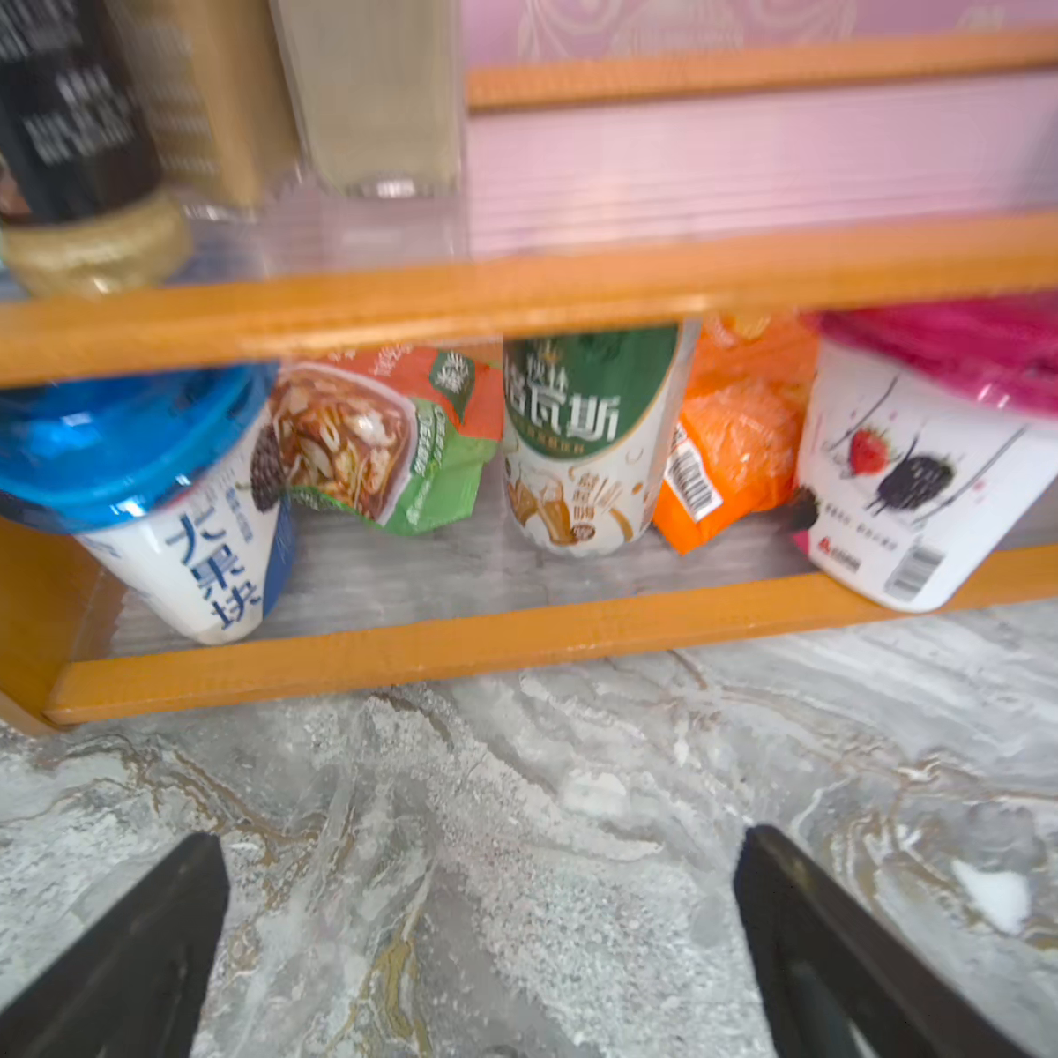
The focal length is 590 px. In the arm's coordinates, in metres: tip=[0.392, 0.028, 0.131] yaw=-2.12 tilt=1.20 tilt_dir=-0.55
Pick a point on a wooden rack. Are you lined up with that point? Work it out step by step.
Wooden rack: at (467, 303)
Spot straight below the gripper: (485, 968)
Offset right in the image: about -0.002 m
Offset up in the image: about 0.084 m
Image right, in the arm's axes = (cos(yaw), sin(yaw)) = (cos(-2.12), sin(-2.12)) = (-0.522, -0.853)
Image up, in the arm's axes = (-sin(yaw), cos(yaw)) = (0.853, -0.522)
Move = offset right * image right + offset up * image up = -0.002 * (-0.522, -0.853) + 0.084 * (0.853, -0.522) = (0.073, -0.042) m
New position = tip + move = (0.392, 0.028) + (0.073, -0.042) = (0.465, -0.014) m
Distance to move = sqrt(0.073^2 + (-0.042)^2) = 0.084 m
Lined up (within 0.02 m)? 0.084 >= 0.02, so no
